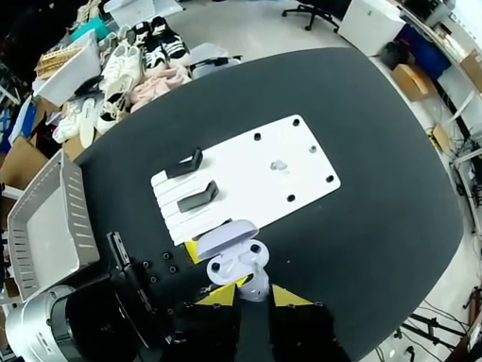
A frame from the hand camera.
From this photo, how wide is the white board near column 250, row 176? Round it. Answer: 16 cm
Quick one: depth of the small white earbud near column 252, row 286? Round it. Answer: 11 cm
the depth at the white board near column 250, row 176? Round it. Answer: 32 cm
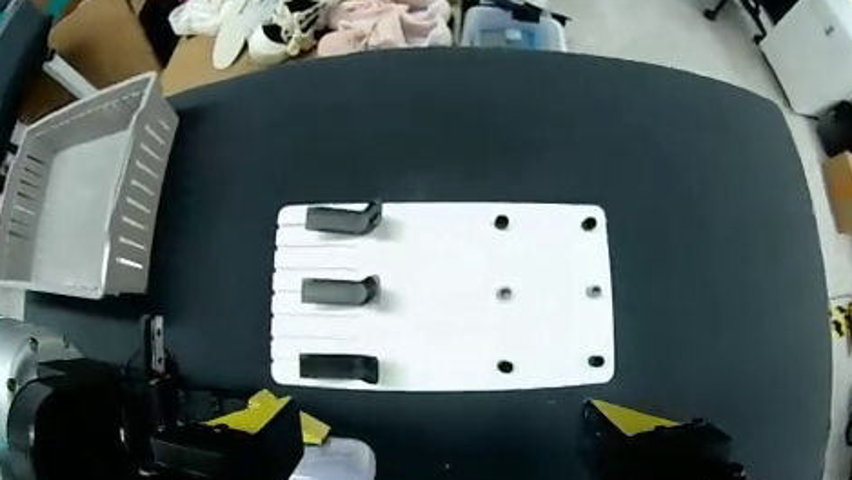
From this photo, how wide is the board near column 453, row 253? Round it. Answer: 16 cm
Quick one: depth of the board near column 453, row 253? Round it. Answer: 32 cm
the depth at the case near column 335, row 475? Round it. Answer: 14 cm
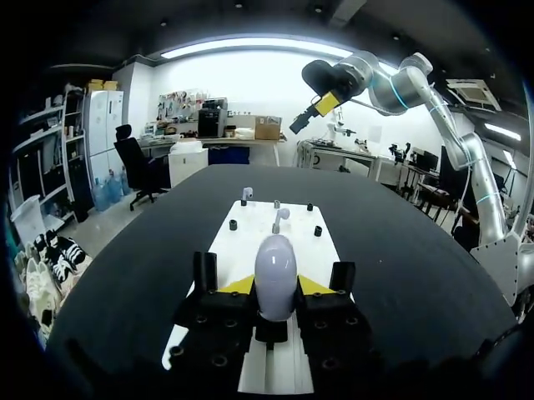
Quick one: depth of the case near column 276, row 262? Round it. Answer: 9 cm
